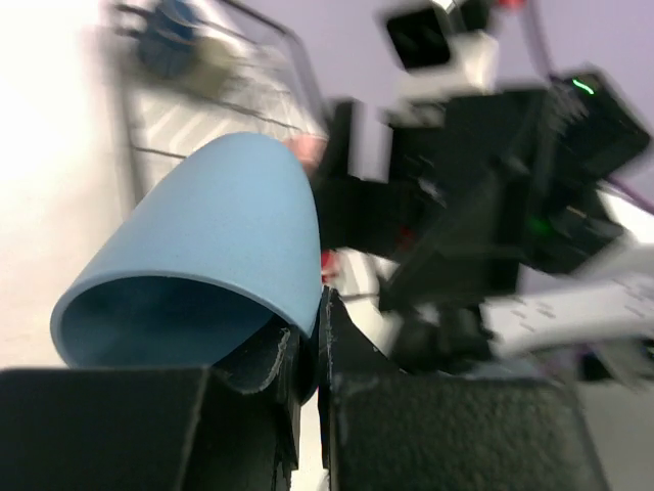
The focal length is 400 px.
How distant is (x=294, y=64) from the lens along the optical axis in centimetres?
72.7

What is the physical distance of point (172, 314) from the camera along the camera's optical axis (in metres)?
0.148

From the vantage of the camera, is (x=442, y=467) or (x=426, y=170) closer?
(x=442, y=467)

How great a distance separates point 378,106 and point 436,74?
49.9 centimetres

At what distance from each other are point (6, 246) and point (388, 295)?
333 mm

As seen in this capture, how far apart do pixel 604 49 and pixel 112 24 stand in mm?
659

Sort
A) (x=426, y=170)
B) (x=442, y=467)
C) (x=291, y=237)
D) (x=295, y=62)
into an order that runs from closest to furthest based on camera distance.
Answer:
1. (x=442, y=467)
2. (x=291, y=237)
3. (x=426, y=170)
4. (x=295, y=62)

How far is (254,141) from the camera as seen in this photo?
6.20 inches

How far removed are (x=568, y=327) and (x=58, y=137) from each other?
57.7 cm

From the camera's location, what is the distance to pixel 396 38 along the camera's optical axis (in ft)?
0.770

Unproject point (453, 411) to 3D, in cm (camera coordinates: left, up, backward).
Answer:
(-1.0, -1.3, -3.1)

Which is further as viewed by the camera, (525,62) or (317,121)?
(317,121)

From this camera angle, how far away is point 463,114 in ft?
0.651

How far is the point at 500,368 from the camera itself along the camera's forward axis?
0.489m

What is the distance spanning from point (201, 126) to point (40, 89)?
17.7 cm

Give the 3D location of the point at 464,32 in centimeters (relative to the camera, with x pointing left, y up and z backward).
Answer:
(-7.2, 11.8, -21.6)

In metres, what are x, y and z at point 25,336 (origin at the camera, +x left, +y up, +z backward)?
(0.238, -0.067, -0.304)

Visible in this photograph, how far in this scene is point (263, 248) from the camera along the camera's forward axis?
107mm

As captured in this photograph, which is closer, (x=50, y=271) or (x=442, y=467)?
(x=442, y=467)

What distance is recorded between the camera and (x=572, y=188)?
257 millimetres

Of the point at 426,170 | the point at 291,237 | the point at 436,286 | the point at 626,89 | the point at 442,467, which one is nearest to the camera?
the point at 442,467

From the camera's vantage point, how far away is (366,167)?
781mm

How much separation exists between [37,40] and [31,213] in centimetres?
21.0
